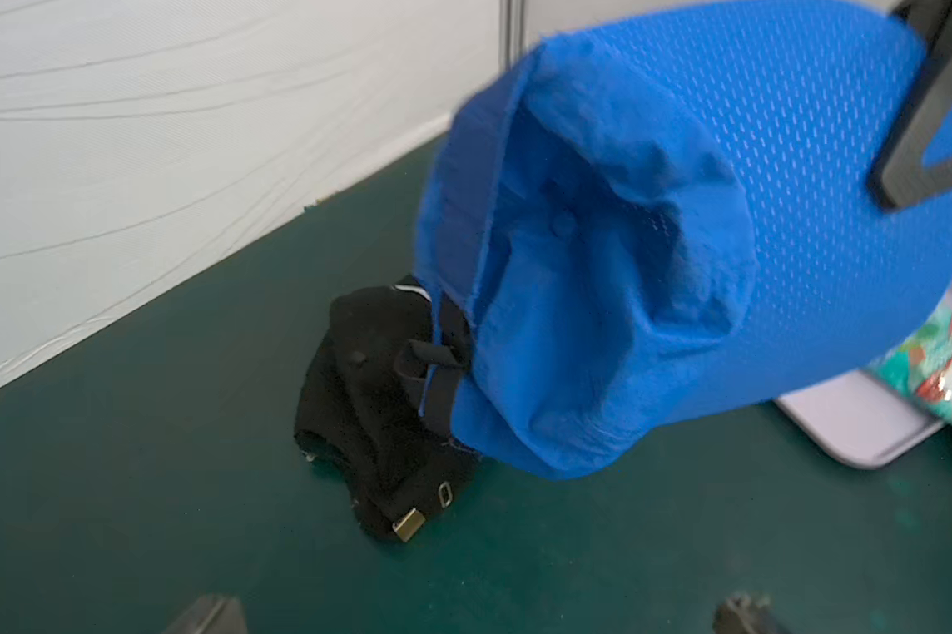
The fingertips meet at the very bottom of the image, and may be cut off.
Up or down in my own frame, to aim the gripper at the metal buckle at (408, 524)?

down

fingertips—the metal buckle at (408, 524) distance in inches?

12.7

